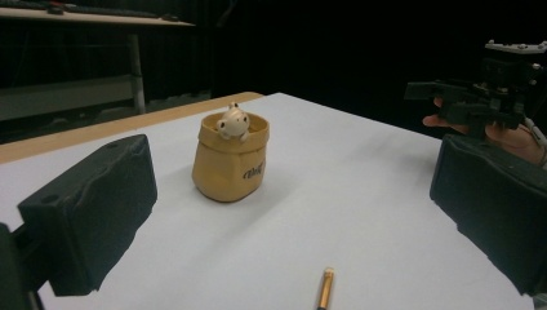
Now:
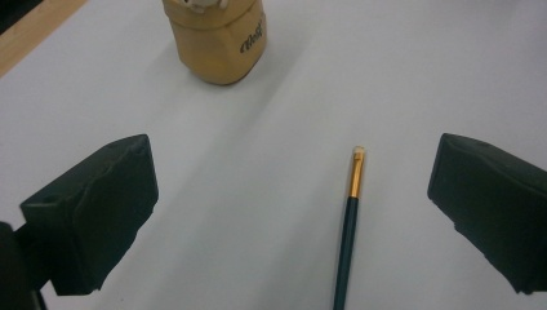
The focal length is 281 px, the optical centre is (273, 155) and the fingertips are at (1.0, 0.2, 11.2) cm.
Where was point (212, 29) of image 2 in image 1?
[229, 153]
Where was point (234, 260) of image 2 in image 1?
out of view
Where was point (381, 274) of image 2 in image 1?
out of view
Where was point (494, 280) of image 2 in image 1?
out of view
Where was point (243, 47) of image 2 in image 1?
[245, 174]
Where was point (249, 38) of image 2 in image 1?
[252, 170]
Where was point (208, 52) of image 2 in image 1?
[219, 170]
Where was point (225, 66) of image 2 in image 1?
[228, 184]
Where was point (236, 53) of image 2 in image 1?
[240, 177]
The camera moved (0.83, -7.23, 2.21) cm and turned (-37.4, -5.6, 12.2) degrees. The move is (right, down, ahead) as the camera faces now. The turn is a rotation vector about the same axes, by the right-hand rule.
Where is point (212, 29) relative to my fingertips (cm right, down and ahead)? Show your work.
Match in image 1: (229, 153)
Lens distortion: small
Corrected for the turn = (229, 153) rotated by (37.4, 5.6, -12.2) degrees = (228, -50)
Disparity in y = -50 − 29 = -79 px
Pixels from centre = -50 − 155 = -205 px
Depth = (focal length × move down − pixels from centre × move ahead) ÷ disparity = (281 × (-7.23) − (-205) × 2.21) ÷ (-79) = (-2031.63 − (-453.05)) ÷ (-79) = -1578.58 ÷ (-79) = 20.0 cm
Right of the camera = (x − centre x) × depth ÷ focal length = (212 − 273) × 20.0 ÷ 281 = -4.3 cm
Down from the camera = (y − centre y) × depth ÷ focal length = (29 − 155) × 20.0 ÷ 281 = -9.0 cm
Offset = (right, down, depth) − fingertips = (-4.3, -9.0, 20.0) − (1.0, 0.2, 11.2) = (-5.3, -9.2, 8.8) cm
Between the fingers? no
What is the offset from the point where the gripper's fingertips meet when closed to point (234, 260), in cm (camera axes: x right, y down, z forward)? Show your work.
Match in image 1: out of view, so can't triangulate
Depth by eye ≈ 19.0 cm
Right of the camera = (x − centre x) × depth ÷ focal length = (234 − 273) × 19.0 ÷ 281 = -2.6 cm
Down from the camera = (y − centre y) × depth ÷ focal length = (260 − 155) × 19.0 ÷ 281 = 7.1 cm
Offset = (right, down, depth) − fingertips = (-2.6, 7.1, 19.0) − (1.0, 0.2, 11.2) = (-3.6, 6.9, 7.8) cm
Between the fingers? no
